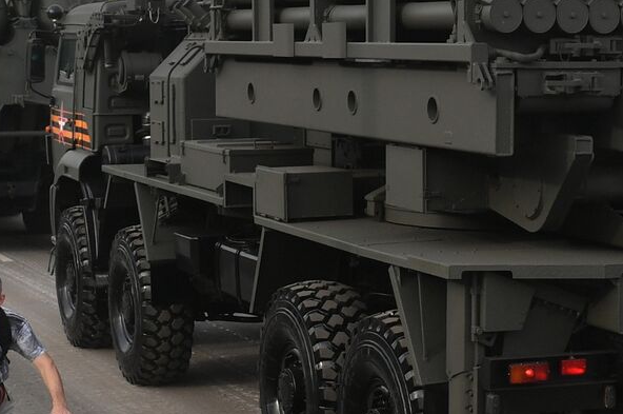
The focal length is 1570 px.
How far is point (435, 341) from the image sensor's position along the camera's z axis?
7.51 m

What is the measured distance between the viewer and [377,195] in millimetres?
8868

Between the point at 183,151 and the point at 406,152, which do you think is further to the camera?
the point at 183,151

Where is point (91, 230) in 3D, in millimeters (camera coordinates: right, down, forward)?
(-1840, 194, 13192)

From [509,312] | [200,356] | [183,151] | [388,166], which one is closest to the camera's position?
[509,312]

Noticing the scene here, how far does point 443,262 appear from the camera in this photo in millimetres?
7222

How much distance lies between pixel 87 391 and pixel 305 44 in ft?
13.0

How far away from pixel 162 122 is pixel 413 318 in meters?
4.65

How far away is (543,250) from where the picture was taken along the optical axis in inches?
304

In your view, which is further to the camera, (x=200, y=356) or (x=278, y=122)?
(x=200, y=356)

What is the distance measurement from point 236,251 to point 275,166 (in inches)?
33.2

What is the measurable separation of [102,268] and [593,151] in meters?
6.59

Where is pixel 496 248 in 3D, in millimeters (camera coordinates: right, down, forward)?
(916, 204, 7754)

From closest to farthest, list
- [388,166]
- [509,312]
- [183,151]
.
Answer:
[509,312] → [388,166] → [183,151]

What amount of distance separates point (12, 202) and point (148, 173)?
9.01 m

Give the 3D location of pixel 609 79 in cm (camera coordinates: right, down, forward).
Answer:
(140, -60, 733)

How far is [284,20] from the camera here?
9.56 metres

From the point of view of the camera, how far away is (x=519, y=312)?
7218 mm

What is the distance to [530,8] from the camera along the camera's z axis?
719cm

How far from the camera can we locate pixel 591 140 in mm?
7339

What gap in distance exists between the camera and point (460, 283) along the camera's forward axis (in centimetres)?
721

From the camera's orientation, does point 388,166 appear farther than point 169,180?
No

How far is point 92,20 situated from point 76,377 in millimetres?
3170
